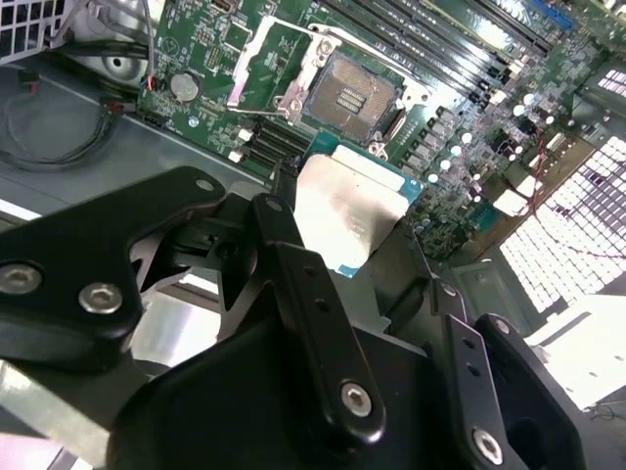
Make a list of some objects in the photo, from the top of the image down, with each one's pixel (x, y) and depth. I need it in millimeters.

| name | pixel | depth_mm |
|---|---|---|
| black cable | [98, 48] | 284 |
| black cable | [61, 61] | 292 |
| green computer motherboard | [452, 94] | 286 |
| black cable | [110, 117] | 266 |

